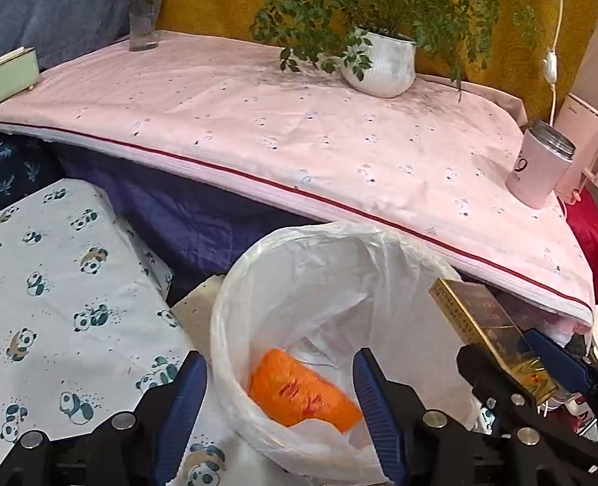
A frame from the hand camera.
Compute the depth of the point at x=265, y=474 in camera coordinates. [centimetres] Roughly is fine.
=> 18 centimetres
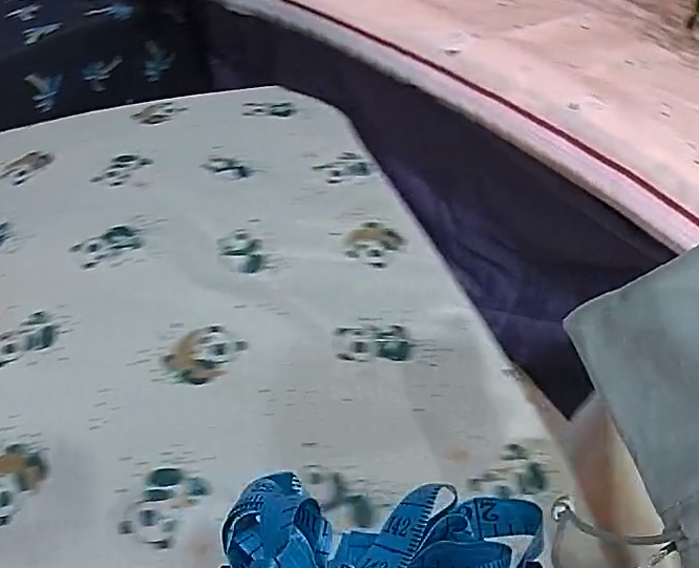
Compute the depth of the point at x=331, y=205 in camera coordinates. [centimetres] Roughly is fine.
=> 37 centimetres
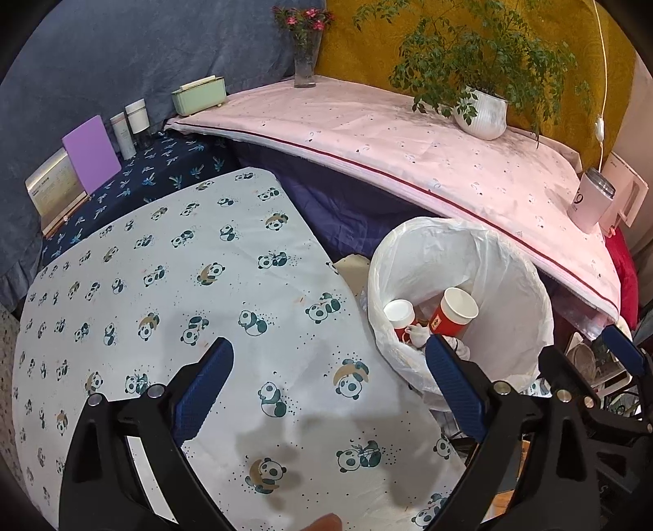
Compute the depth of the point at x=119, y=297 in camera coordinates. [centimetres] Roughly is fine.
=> 25 centimetres
